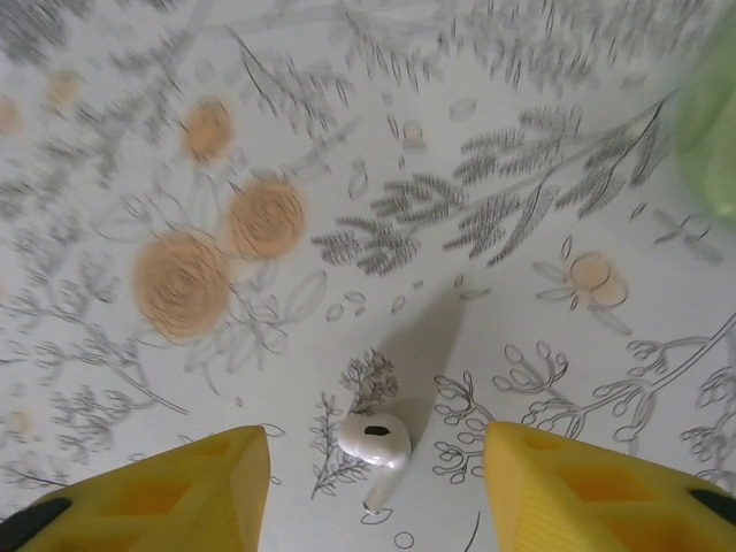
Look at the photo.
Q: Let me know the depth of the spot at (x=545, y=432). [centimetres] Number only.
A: 8.3
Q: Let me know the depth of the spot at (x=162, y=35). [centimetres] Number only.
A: 16.2
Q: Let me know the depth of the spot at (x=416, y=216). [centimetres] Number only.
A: 14.1
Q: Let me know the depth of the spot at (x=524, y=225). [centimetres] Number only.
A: 13.3
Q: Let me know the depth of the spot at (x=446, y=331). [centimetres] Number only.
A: 14.0
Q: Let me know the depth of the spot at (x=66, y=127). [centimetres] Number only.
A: 17.3
